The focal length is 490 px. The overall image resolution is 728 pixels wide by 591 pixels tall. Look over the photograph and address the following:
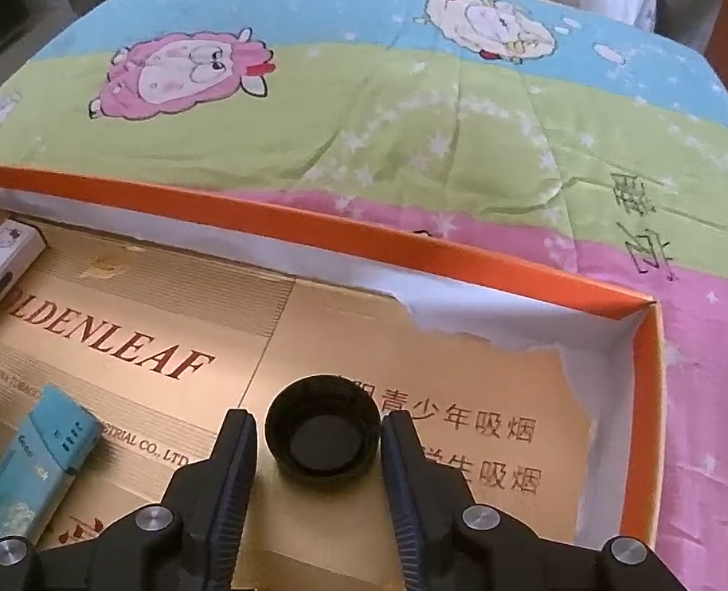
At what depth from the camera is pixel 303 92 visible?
235 mm

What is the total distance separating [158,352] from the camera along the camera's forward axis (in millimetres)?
149

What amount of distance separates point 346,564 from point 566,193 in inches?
6.59

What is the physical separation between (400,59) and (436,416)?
0.668ft

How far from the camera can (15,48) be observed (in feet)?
5.72

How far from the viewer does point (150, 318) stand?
156mm

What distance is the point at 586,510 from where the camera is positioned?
0.12 m

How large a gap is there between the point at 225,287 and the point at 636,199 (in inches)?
7.10

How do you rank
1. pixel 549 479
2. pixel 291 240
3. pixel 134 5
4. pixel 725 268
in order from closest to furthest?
pixel 549 479 < pixel 291 240 < pixel 725 268 < pixel 134 5

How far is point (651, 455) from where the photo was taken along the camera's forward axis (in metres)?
0.10

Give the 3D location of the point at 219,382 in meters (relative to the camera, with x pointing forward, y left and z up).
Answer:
(0.143, 0.044, -0.027)

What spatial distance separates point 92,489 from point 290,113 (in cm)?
18.4

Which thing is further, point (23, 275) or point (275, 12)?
point (275, 12)

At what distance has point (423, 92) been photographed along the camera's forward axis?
235 millimetres

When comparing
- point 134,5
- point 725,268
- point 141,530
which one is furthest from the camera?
point 134,5

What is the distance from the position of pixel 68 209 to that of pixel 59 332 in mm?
54

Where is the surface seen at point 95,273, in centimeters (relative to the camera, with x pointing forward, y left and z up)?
(16.8, 10.2, 0.8)

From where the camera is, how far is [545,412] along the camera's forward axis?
0.444ft

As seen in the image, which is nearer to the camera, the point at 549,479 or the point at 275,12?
the point at 549,479

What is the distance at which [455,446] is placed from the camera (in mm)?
132

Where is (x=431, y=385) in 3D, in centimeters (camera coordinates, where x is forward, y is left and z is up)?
(14.2, -2.0, -2.6)

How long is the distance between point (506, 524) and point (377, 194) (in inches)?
5.54

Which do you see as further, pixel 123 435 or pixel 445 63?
pixel 445 63
